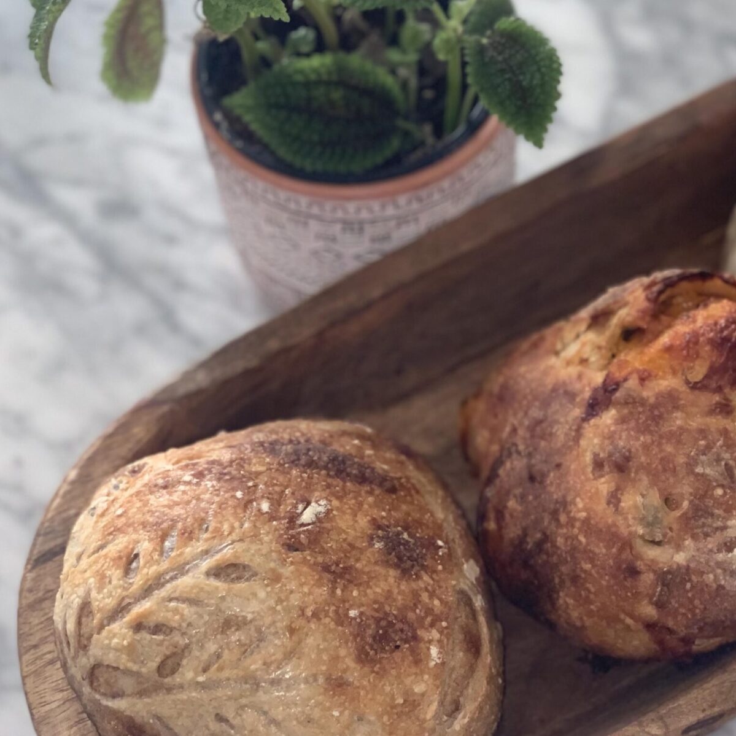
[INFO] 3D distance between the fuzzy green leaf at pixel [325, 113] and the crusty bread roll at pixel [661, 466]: 16.6 centimeters
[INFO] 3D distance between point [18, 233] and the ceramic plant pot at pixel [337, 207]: 17.6 centimeters
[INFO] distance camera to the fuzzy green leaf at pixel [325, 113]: 58.6 centimeters
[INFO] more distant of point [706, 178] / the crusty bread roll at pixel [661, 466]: point [706, 178]
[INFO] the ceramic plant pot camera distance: 59.0 centimeters
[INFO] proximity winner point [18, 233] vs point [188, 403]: point [188, 403]
